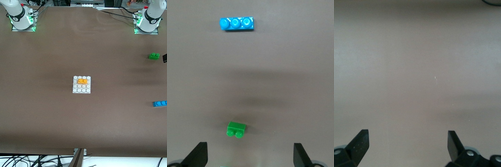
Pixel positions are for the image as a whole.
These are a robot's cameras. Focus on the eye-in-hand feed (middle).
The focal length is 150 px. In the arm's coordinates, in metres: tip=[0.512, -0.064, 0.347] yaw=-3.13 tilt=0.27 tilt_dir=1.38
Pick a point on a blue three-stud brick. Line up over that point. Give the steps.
Blue three-stud brick: pixel (236, 23)
Spot straight below the gripper: (262, 72)
Error right in the picture ≈ -0.068 m
Error up in the picture ≈ 0.151 m
Picture right, in the arm's axes = (cos(yaw), sin(yaw)) = (cos(-3.13), sin(-3.13)) = (-1.000, -0.012)
Picture up, in the arm's axes = (-sin(yaw), cos(yaw)) = (0.012, -1.000)
Move = error right × picture right + error up × picture up = -0.068 × (-1.000, -0.012) + 0.151 × (0.012, -1.000) = (0.070, -0.150) m
Goal = tip + move = (0.512, -0.064) + (0.070, -0.150) = (0.582, -0.214) m
Length of the move = √(0.070² + (-0.150)²) = 0.166 m
Lined up before the move (within 0.02 m)? 0.166 ≥ 0.02, so no
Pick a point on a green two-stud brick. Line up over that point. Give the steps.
Green two-stud brick: pixel (236, 129)
Spot straight below the gripper: (262, 72)
Error right in the picture ≈ -0.095 m
Error up in the picture ≈ -0.198 m
Picture right, in the arm's axes = (cos(yaw), sin(yaw)) = (cos(-3.13), sin(-3.13)) = (-1.000, -0.012)
Picture up, in the arm's axes = (-sin(yaw), cos(yaw)) = (0.012, -1.000)
Move = error right × picture right + error up × picture up = -0.095 × (-1.000, -0.012) + (-0.198) × (0.012, -1.000) = (0.093, 0.199) m
Goal = tip + move = (0.512, -0.064) + (0.093, 0.199) = (0.605, 0.135) m
Length of the move = √(0.093² + 0.199²) = 0.220 m
Lined up before the move (within 0.02 m)? 0.220 ≥ 0.02, so no
